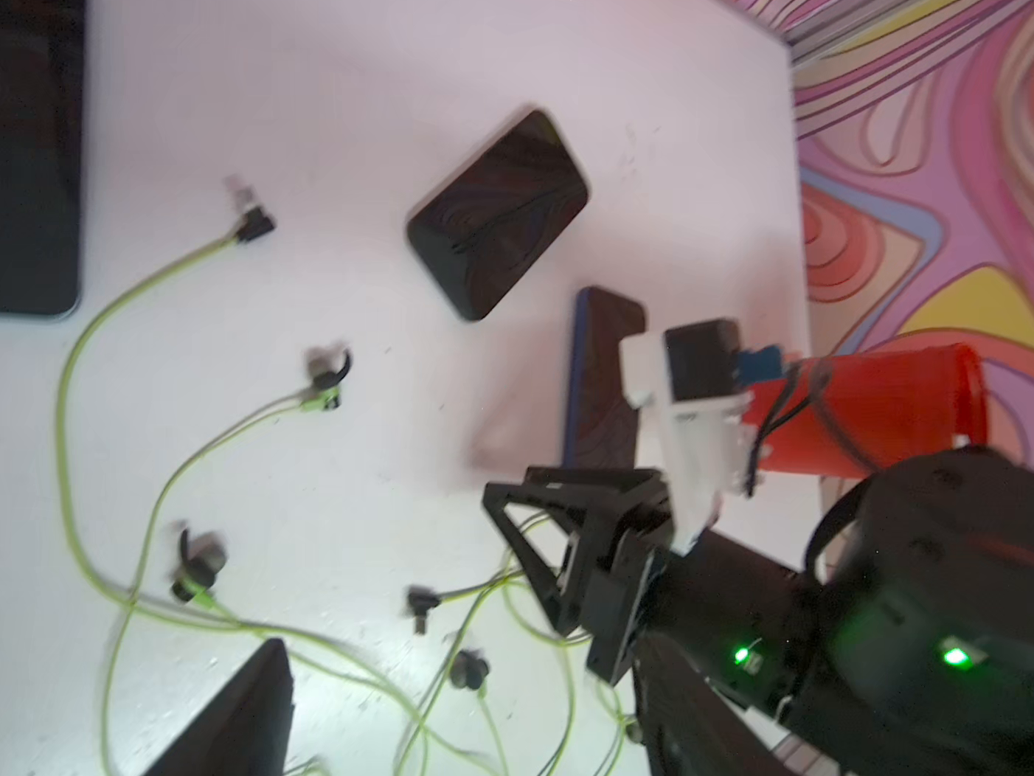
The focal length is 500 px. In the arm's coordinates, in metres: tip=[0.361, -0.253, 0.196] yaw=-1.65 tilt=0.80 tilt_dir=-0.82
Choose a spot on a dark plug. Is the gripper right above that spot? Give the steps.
Dark plug: at (255, 220)
Going straight down, the gripper lands at: (253, 529)
Offset right in the picture ≈ -0.005 m
Offset up in the picture ≈ 0.140 m
Picture right, in the arm's axes = (cos(yaw), sin(yaw)) = (cos(-1.65), sin(-1.65)) = (-0.079, -0.997)
Picture up, in the arm's axes = (-sin(yaw), cos(yaw)) = (0.997, -0.079)
Move = offset right * picture right + offset up * picture up = -0.005 * (-0.079, -0.997) + 0.140 * (0.997, -0.079) = (0.140, -0.006) m
Goal = tip + move = (0.361, -0.253) + (0.140, -0.006) = (0.501, -0.259) m
Distance to move = sqrt(0.140^2 + (-0.006)^2) = 0.140 m
Lined up (within 0.02 m)? 0.140 >= 0.02, so no
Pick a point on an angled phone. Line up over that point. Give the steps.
Angled phone: at (494, 214)
Going straight down, the gripper lands at: (253, 529)
Offset right in the picture ≈ 0.139 m
Offset up in the picture ≈ 0.177 m
Picture right, in the arm's axes = (cos(yaw), sin(yaw)) = (cos(-1.65), sin(-1.65)) = (-0.079, -0.997)
Picture up, in the arm's axes = (-sin(yaw), cos(yaw)) = (0.997, -0.079)
Move = offset right * picture right + offset up * picture up = 0.139 * (-0.079, -0.997) + 0.177 * (0.997, -0.079) = (0.165, -0.153) m
Goal = tip + move = (0.361, -0.253) + (0.165, -0.153) = (0.526, -0.406) m
Distance to move = sqrt(0.165^2 + (-0.153)^2) = 0.225 m
Already lined up (within 0.02 m)? 0.225 >= 0.02, so no
